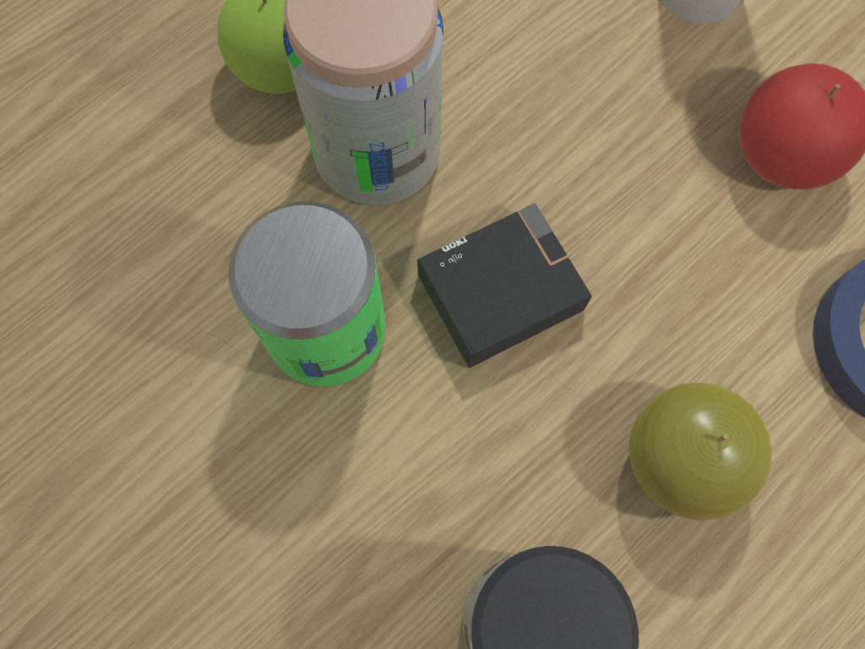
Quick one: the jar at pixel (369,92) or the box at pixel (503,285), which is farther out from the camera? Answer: The box.
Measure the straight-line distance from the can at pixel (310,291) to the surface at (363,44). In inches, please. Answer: Approximately 4.9 in.
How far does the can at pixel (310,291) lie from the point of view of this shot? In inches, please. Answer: Approximately 16.4 in.
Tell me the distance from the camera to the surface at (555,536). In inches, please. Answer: Approximately 19.2 in.
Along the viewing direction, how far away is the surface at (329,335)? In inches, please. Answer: Approximately 16.5 in.
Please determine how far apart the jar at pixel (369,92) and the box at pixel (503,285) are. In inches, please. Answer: Approximately 5.6 in.
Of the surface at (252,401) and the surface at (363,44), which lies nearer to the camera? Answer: The surface at (363,44).
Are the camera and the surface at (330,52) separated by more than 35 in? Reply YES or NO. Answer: NO.
